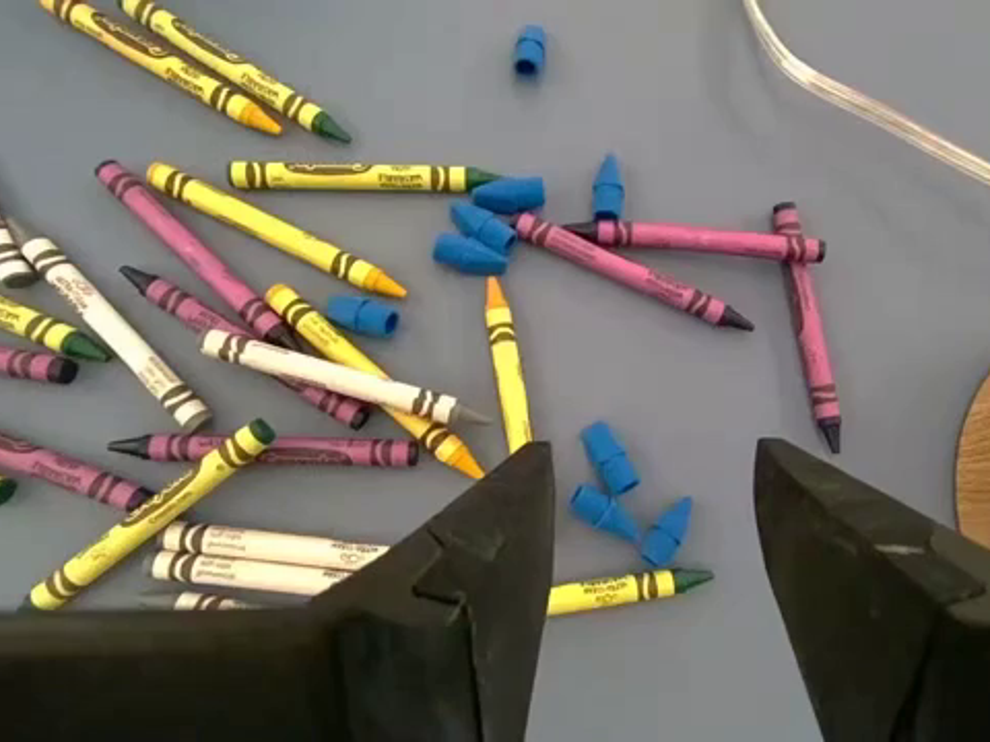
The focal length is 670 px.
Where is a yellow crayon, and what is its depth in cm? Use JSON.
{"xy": [149, 54], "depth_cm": 22.6}
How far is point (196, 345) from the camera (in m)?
0.214
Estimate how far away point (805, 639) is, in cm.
8.9
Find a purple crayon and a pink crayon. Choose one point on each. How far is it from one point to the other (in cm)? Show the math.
Purple crayon: pixel (539, 233), depth ~ 23.1 cm
Pink crayon: pixel (790, 248), depth ~ 23.8 cm
Offset across the image ~ 8.9 cm
Depth offset = 23.8 - 23.1 = 0.7 cm
Total distance = sqrt(offset across the image**2 + depth offset**2) = sqrt(8.9**2 + 0.7**2) = 8.9 cm
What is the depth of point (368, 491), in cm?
21.2
